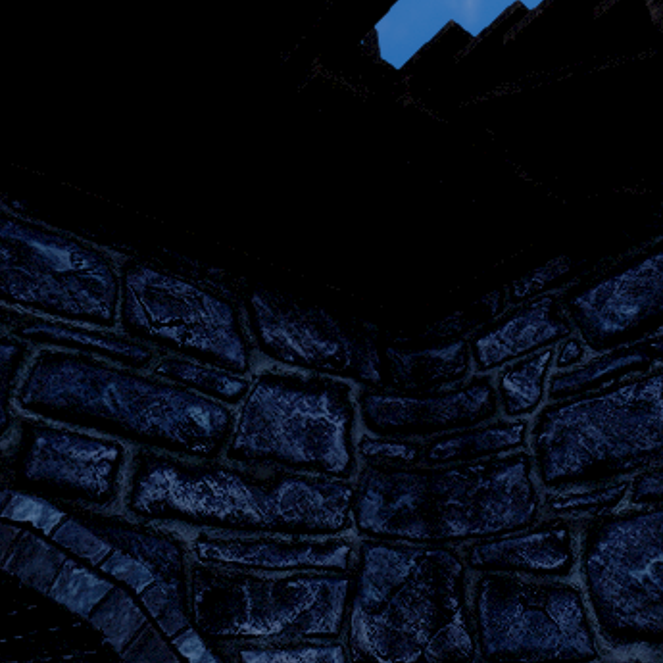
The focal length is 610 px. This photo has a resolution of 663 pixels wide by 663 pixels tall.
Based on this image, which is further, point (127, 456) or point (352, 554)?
point (352, 554)

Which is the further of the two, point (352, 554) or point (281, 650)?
point (352, 554)

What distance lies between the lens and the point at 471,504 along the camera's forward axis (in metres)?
3.86

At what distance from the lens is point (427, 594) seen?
3730 mm

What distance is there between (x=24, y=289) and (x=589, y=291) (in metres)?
3.06

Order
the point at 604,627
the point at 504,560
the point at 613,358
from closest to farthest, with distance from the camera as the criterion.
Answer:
the point at 604,627, the point at 613,358, the point at 504,560

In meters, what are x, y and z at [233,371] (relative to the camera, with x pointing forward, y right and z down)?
(3.61, -0.56, 0.24)

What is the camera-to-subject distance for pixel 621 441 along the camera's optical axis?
10.4 feet

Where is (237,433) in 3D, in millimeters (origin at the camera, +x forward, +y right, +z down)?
(3472, -515, 571)

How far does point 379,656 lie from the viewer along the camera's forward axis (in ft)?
11.4

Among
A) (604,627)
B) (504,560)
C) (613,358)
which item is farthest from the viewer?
(504,560)

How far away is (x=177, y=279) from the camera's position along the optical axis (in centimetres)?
362

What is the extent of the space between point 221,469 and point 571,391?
2026mm

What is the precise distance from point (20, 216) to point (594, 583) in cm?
347

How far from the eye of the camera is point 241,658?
301cm

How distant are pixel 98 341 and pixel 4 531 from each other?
39.2 inches

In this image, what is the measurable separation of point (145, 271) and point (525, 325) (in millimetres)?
2345

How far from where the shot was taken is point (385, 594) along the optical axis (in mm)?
3653

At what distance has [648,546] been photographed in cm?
291

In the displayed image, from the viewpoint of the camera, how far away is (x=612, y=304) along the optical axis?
3431mm

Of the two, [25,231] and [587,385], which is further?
[587,385]

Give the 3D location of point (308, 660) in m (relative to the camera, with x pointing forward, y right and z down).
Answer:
(3.21, -0.11, 1.71)

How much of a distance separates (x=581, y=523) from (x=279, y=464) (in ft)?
5.57
